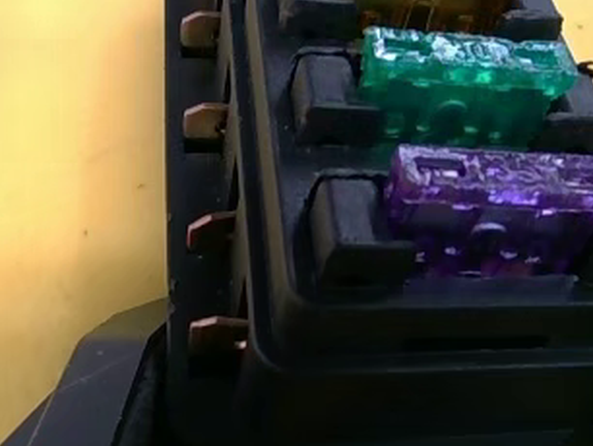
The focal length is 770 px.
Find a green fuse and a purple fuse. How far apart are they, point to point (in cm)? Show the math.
Green fuse: at (456, 90), depth ≈ 7.3 cm
Purple fuse: at (483, 212), depth ≈ 6.3 cm
Offset in the image plane ≈ 1.2 cm
Depth offset = 7.3 − 6.3 = 1.0 cm
Total distance = √(offset in the image plane² + depth offset²) = √(1.2² + 1.0²) = 1.6 cm
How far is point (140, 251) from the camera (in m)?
0.103
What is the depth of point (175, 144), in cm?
9.3
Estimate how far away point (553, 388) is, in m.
0.070
